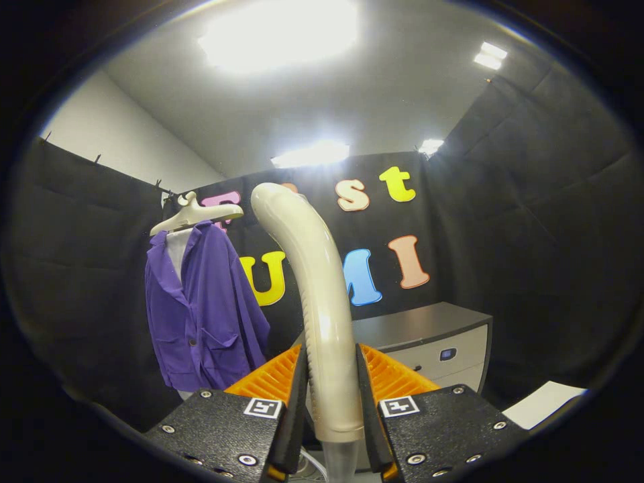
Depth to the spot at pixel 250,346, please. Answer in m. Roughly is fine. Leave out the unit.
0.48
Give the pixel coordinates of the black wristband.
Black wristband not found.
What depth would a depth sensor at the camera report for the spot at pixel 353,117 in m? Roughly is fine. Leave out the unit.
2.44
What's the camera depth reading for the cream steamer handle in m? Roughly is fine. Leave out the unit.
0.12
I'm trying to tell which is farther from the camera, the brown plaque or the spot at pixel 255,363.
Not visible.
